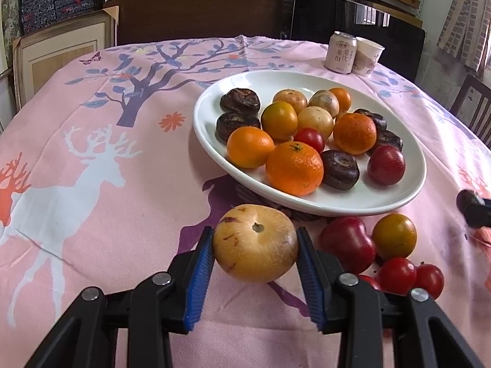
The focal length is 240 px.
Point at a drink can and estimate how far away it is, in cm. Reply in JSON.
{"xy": [341, 53], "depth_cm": 46.1}
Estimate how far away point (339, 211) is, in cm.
15.4
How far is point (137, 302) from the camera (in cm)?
6.2
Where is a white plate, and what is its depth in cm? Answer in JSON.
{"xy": [337, 208], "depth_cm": 15.4}
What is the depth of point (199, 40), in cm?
54.6
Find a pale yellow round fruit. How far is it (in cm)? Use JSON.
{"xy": [256, 245], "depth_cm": 10.2}
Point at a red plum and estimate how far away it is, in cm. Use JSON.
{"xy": [348, 243], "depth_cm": 13.9}
